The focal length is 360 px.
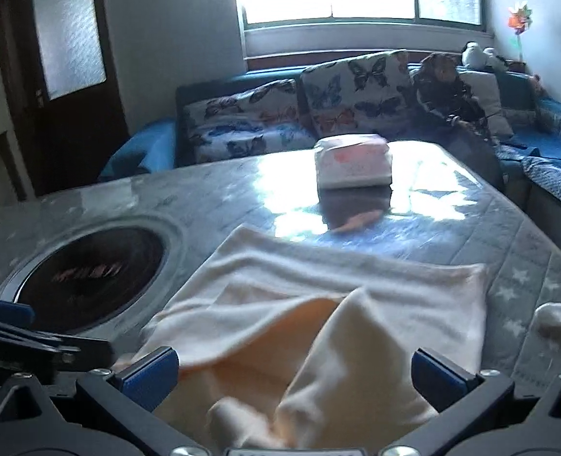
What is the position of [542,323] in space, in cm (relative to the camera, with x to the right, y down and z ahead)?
(23.2, 7.9, 25.0)

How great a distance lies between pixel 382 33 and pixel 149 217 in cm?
256.1

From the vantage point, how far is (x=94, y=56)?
205.2 centimetres

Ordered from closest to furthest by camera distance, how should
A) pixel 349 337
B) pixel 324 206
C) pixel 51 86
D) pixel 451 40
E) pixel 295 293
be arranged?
pixel 349 337 → pixel 295 293 → pixel 324 206 → pixel 51 86 → pixel 451 40

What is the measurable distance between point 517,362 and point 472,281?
0.294 feet

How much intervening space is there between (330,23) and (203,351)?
8.882 feet

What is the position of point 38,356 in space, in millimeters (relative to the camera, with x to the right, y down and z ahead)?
(-101, 50, 118)

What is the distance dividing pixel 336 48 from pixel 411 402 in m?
2.692

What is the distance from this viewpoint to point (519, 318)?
0.268 meters

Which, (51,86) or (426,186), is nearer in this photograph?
(426,186)

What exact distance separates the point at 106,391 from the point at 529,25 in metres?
2.764

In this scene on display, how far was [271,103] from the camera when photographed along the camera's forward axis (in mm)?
1830

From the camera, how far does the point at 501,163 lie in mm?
1442

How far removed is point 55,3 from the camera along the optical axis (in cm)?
179.6

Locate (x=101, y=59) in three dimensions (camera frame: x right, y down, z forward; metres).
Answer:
(-1.223, -1.177, 2.066)

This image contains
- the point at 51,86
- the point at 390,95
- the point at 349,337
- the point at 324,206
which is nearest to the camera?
the point at 349,337

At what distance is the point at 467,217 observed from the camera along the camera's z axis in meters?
0.428

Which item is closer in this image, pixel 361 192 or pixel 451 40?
pixel 361 192

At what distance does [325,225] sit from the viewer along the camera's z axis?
1.463ft

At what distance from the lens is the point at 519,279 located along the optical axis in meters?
0.312

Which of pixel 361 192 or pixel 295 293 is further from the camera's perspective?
pixel 361 192

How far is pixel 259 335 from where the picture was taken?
0.789 feet

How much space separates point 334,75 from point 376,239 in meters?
1.625
